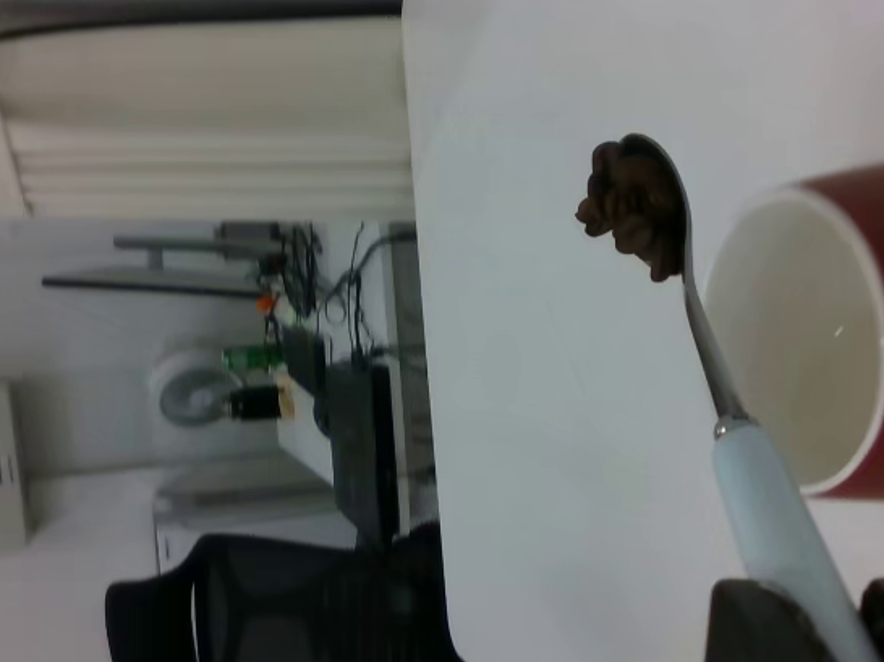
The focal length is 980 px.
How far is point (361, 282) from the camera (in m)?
1.45
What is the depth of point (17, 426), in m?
2.56
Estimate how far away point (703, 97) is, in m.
0.42
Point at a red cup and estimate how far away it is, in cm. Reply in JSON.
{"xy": [831, 301], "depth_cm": 26.9}
